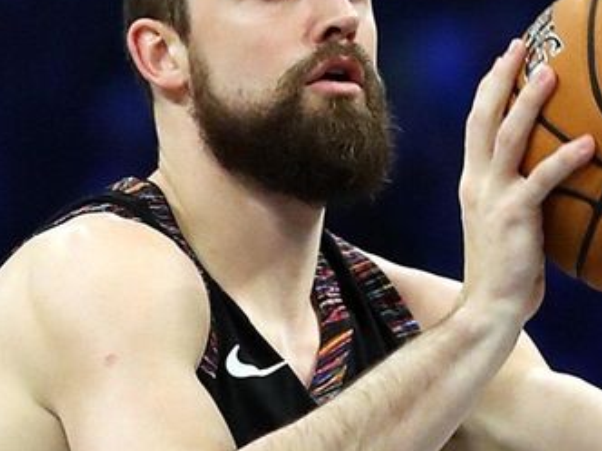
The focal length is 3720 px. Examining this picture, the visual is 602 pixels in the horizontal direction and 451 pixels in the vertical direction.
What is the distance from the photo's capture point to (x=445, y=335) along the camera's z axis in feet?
16.3

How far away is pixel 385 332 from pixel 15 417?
3.68ft

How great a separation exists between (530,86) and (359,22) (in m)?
1.45

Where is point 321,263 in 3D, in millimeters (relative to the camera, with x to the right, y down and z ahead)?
(38, 70, 6824)

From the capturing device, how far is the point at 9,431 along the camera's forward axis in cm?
573

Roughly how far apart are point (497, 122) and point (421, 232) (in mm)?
5311

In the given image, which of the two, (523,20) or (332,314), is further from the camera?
(523,20)

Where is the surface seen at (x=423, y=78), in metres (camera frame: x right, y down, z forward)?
(0.34, -0.41, 10.32)

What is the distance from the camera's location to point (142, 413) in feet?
16.7

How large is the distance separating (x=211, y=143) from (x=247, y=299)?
0.27 meters

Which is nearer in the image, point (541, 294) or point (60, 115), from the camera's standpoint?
point (541, 294)

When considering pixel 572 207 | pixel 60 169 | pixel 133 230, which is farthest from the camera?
pixel 60 169

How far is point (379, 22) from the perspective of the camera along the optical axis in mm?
10372

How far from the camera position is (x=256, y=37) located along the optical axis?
615 cm

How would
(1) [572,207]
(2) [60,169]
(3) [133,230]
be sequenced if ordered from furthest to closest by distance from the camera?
(2) [60,169], (3) [133,230], (1) [572,207]

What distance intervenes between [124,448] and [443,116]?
535 centimetres

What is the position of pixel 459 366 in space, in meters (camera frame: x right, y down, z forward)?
(0.21, 0.19, 4.97)

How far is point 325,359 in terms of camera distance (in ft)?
20.8

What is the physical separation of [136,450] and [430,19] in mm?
5547

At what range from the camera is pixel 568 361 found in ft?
33.5

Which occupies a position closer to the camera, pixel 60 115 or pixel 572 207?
pixel 572 207

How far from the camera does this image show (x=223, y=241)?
20.7 feet

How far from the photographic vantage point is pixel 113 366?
5199 millimetres
